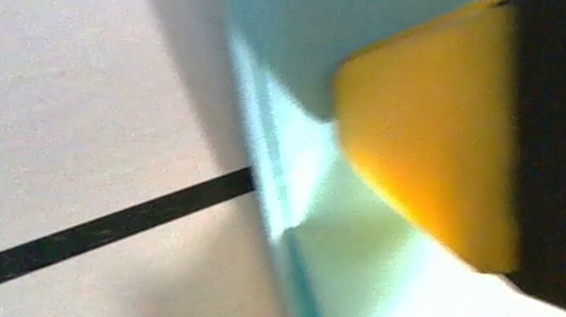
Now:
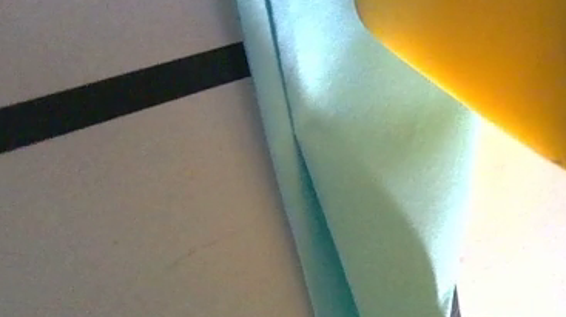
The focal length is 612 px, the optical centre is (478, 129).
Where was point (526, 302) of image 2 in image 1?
out of view
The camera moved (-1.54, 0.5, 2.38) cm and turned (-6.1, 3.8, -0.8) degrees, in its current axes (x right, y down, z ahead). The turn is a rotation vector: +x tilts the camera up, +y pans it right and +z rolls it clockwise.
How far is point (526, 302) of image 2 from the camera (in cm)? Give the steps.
Match in image 1: out of view, so can't triangulate
Depth ≈ 11.3 cm
